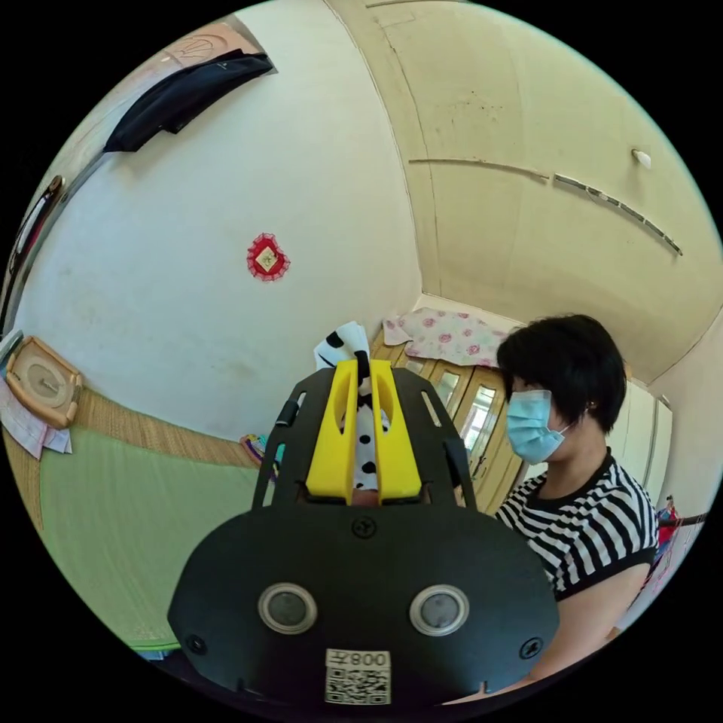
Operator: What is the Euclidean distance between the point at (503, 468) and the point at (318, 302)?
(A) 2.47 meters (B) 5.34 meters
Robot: A
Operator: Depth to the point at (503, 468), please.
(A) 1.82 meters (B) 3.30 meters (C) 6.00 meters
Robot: A
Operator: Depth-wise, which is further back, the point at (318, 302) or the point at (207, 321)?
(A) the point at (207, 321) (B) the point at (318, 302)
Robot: B
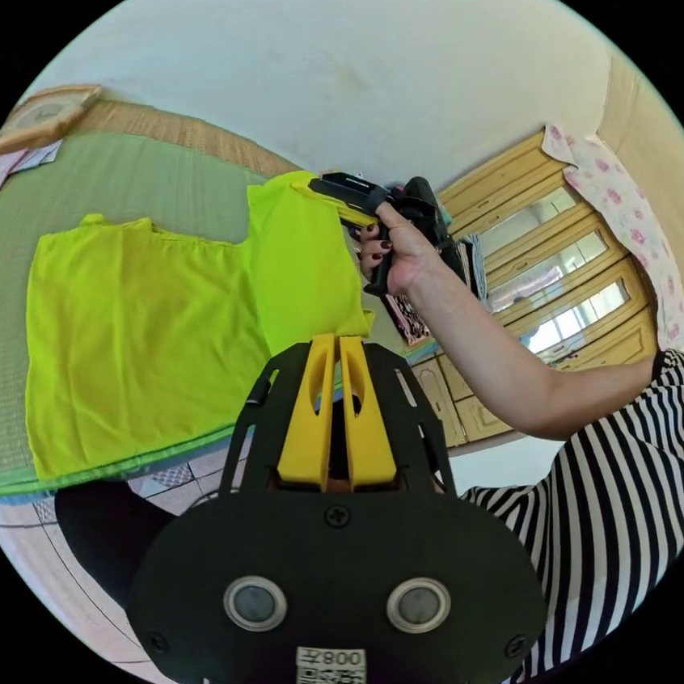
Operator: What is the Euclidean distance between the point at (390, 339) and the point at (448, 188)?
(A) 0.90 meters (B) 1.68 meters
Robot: B
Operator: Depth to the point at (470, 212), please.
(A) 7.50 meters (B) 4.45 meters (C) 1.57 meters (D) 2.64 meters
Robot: C
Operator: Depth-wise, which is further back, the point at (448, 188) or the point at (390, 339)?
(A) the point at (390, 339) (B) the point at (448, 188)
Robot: B
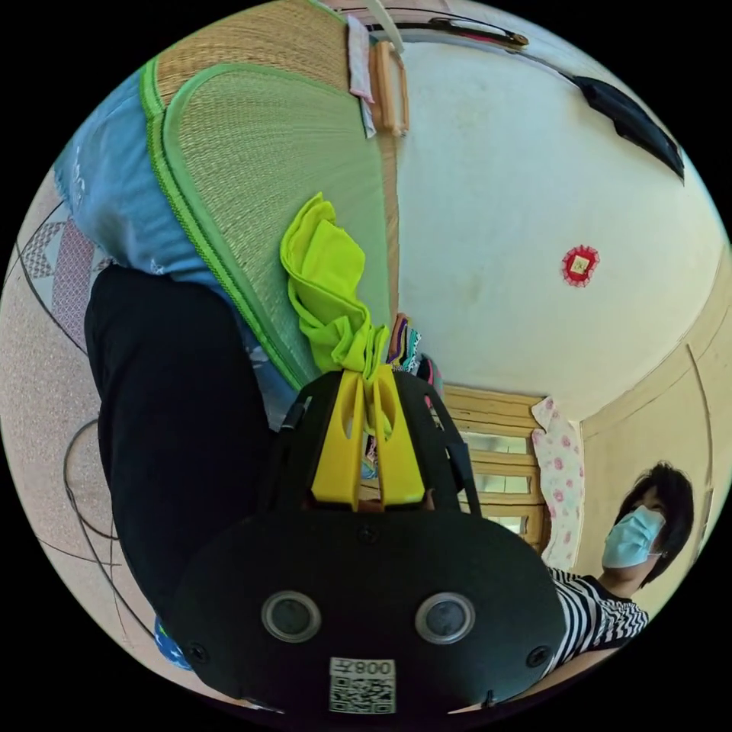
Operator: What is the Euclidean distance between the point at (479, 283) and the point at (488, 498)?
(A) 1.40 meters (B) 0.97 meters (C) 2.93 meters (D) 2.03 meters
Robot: D
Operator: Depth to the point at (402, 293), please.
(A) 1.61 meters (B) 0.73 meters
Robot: A
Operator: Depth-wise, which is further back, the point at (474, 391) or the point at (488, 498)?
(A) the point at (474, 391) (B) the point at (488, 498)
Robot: A
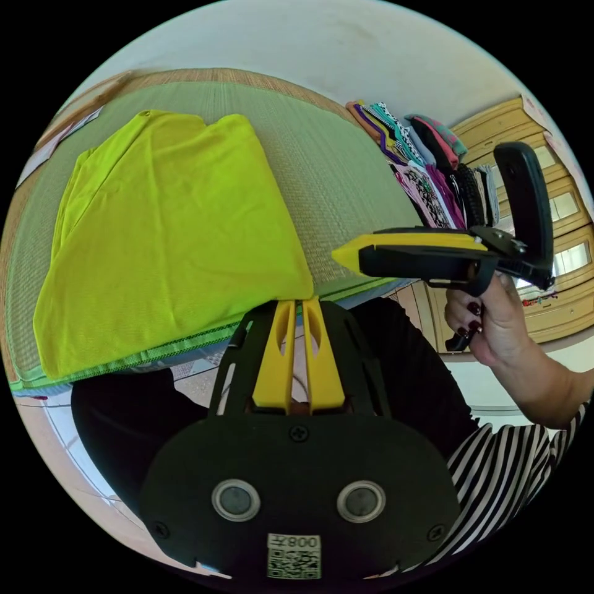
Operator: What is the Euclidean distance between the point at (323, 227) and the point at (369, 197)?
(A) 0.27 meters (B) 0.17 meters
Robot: A
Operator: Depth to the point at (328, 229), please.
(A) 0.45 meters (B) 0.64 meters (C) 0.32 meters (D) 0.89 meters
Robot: C
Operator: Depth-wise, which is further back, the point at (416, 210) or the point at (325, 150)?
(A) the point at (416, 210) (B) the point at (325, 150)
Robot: A
